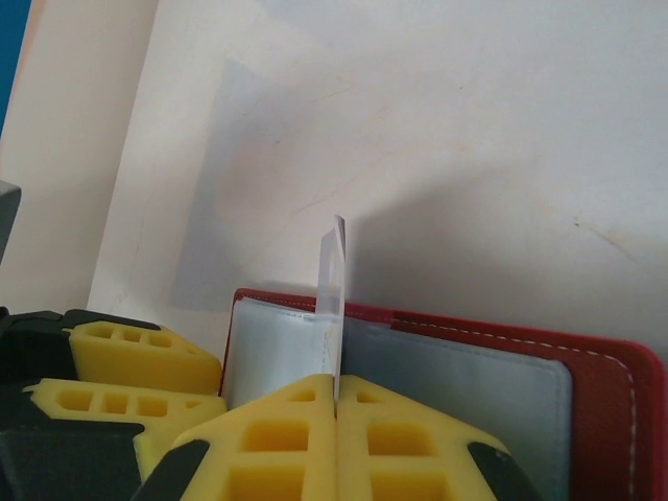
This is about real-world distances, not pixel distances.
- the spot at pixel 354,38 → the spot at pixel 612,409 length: 149mm
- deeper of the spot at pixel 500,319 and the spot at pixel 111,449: the spot at pixel 111,449
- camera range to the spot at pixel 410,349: 103mm
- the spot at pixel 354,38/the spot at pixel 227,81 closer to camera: the spot at pixel 354,38
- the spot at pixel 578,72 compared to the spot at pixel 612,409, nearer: the spot at pixel 612,409
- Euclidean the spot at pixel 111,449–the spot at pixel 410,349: 91mm
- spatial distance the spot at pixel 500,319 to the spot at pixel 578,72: 57mm
